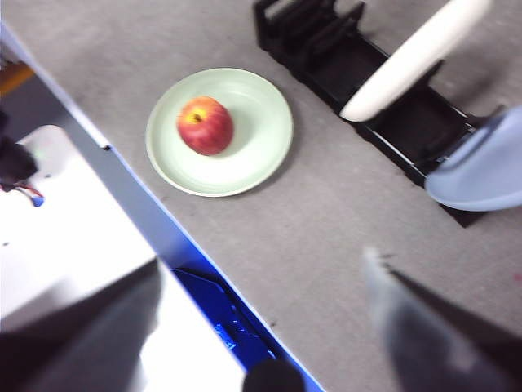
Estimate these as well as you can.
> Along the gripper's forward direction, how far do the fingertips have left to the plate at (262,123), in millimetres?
Around 413 millimetres to go.
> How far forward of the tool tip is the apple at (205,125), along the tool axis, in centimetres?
That'd be 34.5 centimetres.
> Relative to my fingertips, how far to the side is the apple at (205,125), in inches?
3.0 inches left, roughly.
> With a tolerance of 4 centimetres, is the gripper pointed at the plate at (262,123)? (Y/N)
Y.
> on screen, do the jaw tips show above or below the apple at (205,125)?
In the photo, the jaw tips are below the apple at (205,125).
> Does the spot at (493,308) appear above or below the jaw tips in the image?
The spot at (493,308) appears below the jaw tips in the image.
